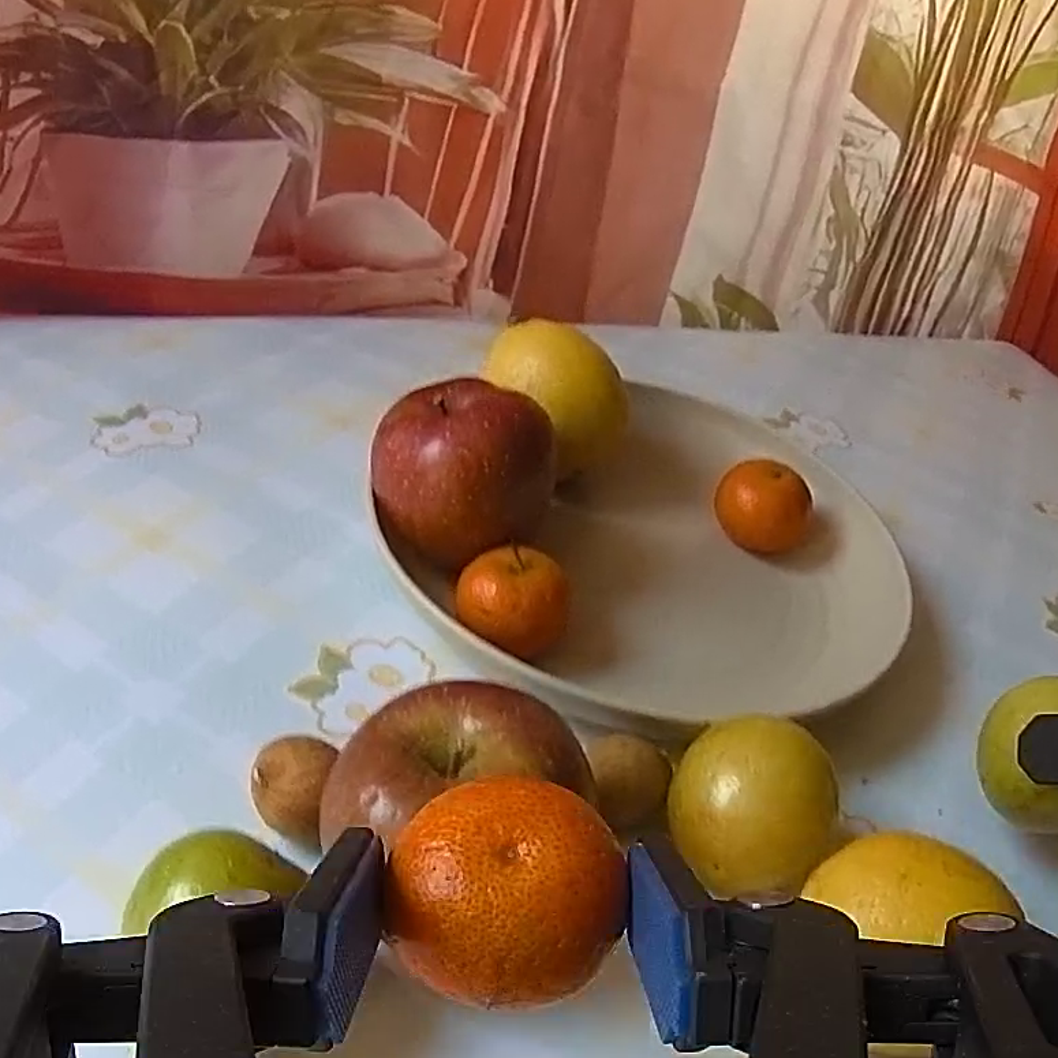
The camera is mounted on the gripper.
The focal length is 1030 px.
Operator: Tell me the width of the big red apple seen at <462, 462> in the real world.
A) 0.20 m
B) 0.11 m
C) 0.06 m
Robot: C
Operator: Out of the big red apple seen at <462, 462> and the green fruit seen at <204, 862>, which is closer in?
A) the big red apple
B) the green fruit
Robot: B
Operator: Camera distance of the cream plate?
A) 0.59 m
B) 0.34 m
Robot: B
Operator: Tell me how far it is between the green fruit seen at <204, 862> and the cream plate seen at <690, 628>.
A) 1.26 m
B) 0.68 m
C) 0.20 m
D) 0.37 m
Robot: C
